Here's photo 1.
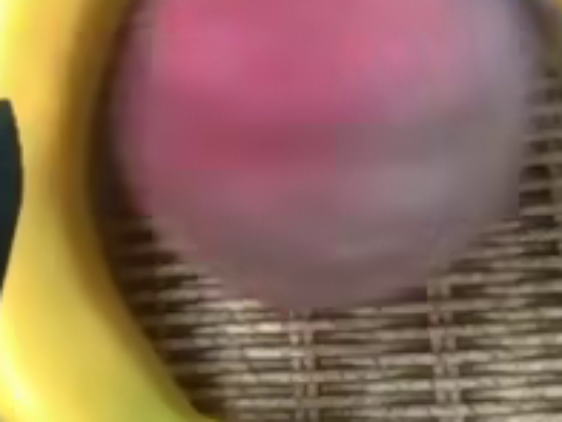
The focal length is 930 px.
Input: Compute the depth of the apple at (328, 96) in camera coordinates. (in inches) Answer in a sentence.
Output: The distance from the camera to the apple at (328, 96) is 5.2 in.
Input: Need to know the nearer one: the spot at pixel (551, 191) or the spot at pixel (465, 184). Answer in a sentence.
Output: Between the spot at pixel (465, 184) and the spot at pixel (551, 191), the nearer to the camera turns out to be the spot at pixel (465, 184).
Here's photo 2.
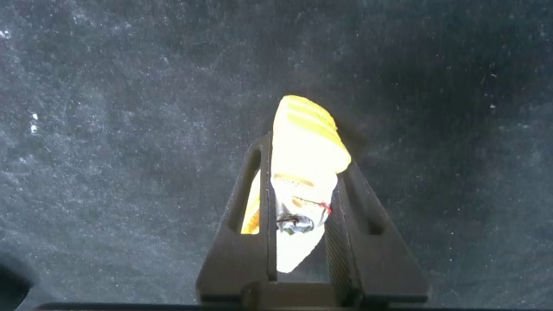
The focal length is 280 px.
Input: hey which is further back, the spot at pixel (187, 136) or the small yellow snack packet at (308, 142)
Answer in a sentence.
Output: Of the pair the spot at pixel (187, 136) and the small yellow snack packet at (308, 142), the one farther out is the spot at pixel (187, 136).
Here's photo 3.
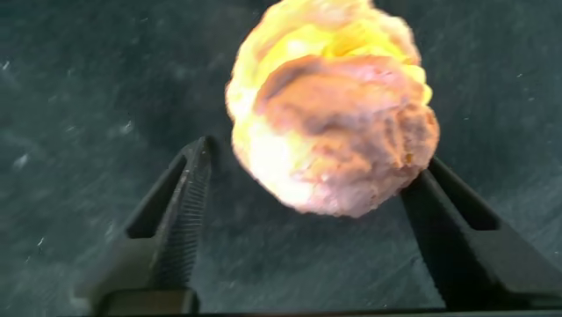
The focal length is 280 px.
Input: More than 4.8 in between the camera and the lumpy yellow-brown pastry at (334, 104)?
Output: No.
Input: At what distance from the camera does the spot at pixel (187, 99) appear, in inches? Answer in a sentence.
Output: Along the camera's viewing axis, the spot at pixel (187, 99) is 4.4 in out.
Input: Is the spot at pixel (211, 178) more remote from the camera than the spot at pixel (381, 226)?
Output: No.
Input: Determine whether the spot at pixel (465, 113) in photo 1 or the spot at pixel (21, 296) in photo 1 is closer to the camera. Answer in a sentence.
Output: Comparing the spot at pixel (465, 113) in photo 1 with the spot at pixel (21, 296) in photo 1, the nearer to the camera is the spot at pixel (465, 113) in photo 1.
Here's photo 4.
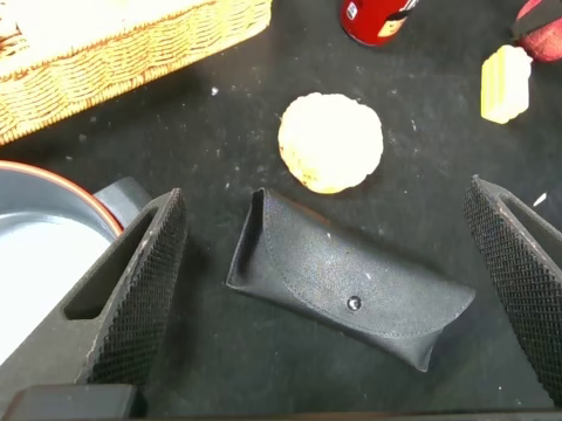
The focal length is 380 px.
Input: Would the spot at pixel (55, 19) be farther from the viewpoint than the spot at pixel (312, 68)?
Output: No.
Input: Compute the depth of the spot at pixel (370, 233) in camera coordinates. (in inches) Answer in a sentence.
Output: Seen from the camera, the spot at pixel (370, 233) lies at a depth of 11.8 in.
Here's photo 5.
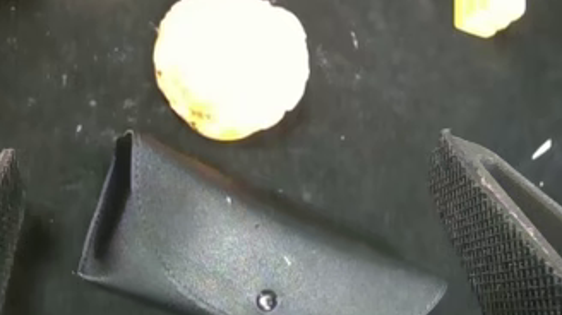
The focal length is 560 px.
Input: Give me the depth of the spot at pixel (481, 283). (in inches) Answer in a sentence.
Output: The camera is separated from the spot at pixel (481, 283) by 4.3 in.
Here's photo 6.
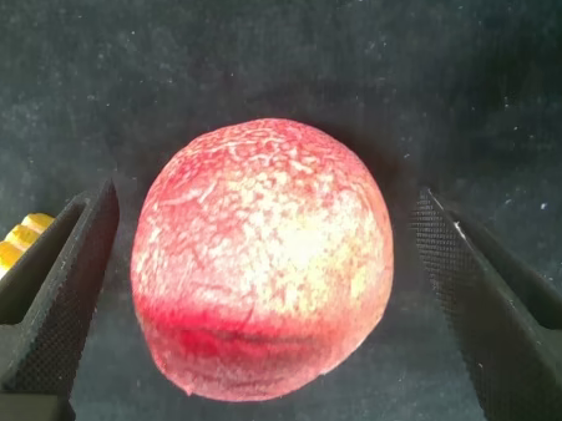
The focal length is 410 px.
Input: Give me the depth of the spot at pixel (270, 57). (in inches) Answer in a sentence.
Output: Along the camera's viewing axis, the spot at pixel (270, 57) is 4.4 in out.
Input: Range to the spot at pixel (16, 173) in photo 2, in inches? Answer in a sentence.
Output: The spot at pixel (16, 173) in photo 2 has a depth from the camera of 5.4 in.
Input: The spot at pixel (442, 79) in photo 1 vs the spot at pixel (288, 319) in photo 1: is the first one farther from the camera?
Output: No.
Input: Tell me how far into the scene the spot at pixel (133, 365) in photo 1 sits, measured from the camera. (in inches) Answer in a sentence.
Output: The depth of the spot at pixel (133, 365) in photo 1 is 7.0 in.
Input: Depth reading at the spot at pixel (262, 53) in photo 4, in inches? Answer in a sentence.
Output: The spot at pixel (262, 53) in photo 4 appears at a camera distance of 12.6 in.
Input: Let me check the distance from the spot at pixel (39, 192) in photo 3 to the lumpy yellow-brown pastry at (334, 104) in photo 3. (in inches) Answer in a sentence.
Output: The distance separating the spot at pixel (39, 192) in photo 3 and the lumpy yellow-brown pastry at (334, 104) in photo 3 is roughly 4.4 in.
